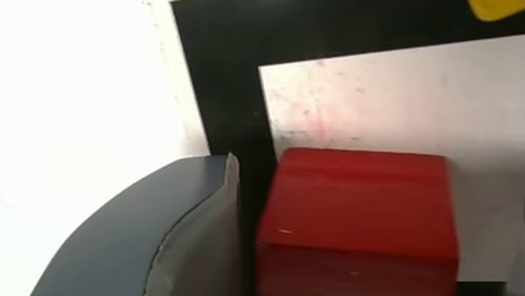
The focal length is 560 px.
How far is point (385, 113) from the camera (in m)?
0.135
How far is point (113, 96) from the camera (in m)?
0.149
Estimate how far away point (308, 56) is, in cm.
13.1
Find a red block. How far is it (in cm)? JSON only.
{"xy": [357, 239], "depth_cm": 11.4}
